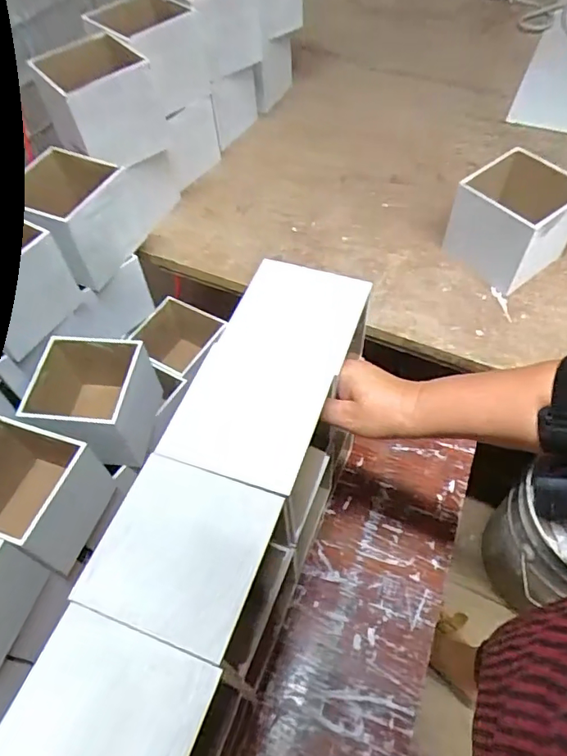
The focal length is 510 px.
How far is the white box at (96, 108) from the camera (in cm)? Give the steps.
Edges: (78, 40), (129, 167)
True span ~ 17.5 cm
Span in pixels = sqrt((129 - 78)**2 + (167 - 40)**2) = 137 px
Distance = focal length * true span / span in pixels = 510 * 17.5 / 137 = 65.1 cm
